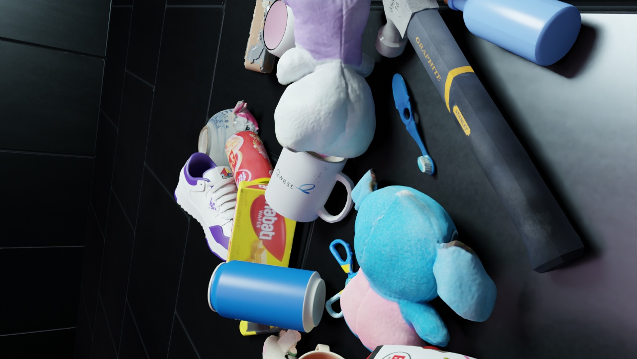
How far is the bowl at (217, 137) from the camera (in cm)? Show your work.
Opposite edges: (230, 108), (217, 166)
Physical span ≈ 11.8 cm
Span in the image = √((230 - 217)² + (166 - 108)²) = 59 px
Focal length ≈ 460 px
Depth = focal length · physical span / span in the image = 460 · 11.8 / 59 = 92.0 cm
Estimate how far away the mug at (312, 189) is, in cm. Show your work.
Opposite edges: (267, 185), (354, 185)
Physical span ≈ 11.6 cm
Span in the image = 354 - 267 = 87 px
Depth = focal length · physical span / span in the image = 460 · 11.6 / 87 = 61.3 cm
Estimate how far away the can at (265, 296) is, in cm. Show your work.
Opposite edges: (209, 282), (324, 302)
Physical span ≈ 15.9 cm
Span in the image = √((324 - 209)² + (302 - 282)²) = 117 px
Depth = focal length · physical span / span in the image = 460 · 15.9 / 117 = 62.5 cm
